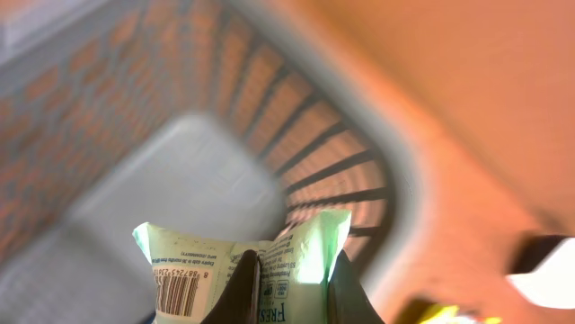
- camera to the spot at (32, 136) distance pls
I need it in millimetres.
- 239 millimetres
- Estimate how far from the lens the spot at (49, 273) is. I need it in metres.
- 0.361 metres
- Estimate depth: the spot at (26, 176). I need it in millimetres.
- 267 millimetres
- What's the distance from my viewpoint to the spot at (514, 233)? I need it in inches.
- 23.1 inches
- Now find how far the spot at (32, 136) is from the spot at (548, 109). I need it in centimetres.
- 64.9 centimetres
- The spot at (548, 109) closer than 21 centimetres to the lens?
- no
